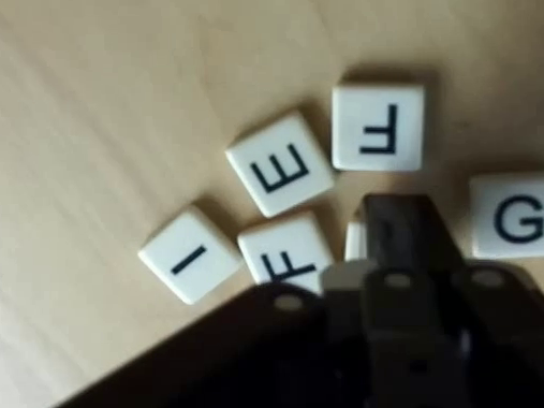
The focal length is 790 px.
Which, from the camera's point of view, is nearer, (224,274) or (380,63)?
(380,63)

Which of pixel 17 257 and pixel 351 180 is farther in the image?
pixel 17 257

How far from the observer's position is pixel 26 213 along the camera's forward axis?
0.190m

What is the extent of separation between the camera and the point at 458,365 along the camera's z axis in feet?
0.329

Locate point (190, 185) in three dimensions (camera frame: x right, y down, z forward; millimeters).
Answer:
(-19, -4, 180)

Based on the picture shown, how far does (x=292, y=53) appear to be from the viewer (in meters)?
0.164

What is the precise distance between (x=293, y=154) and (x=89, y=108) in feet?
0.155

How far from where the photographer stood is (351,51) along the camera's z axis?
16.2 centimetres

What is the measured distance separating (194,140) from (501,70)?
67mm

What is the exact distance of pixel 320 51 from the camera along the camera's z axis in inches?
6.40

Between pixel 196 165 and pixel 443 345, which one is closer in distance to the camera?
pixel 443 345

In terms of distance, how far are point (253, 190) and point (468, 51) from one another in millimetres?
54

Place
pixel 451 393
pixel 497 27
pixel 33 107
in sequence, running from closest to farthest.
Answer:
pixel 451 393 → pixel 497 27 → pixel 33 107

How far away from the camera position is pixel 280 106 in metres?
0.169

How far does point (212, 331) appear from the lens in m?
0.114

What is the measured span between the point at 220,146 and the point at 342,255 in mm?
38

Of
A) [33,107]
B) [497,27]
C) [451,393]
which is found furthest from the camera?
[33,107]

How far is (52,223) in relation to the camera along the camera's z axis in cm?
19.0

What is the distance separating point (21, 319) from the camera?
0.666 ft

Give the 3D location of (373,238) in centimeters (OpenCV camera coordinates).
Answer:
(2.0, 0.7, 15.5)

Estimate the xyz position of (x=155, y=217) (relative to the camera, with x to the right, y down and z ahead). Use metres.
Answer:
(-0.027, 0.003, 0.185)

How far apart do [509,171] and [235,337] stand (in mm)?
83

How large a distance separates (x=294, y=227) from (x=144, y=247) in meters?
0.036
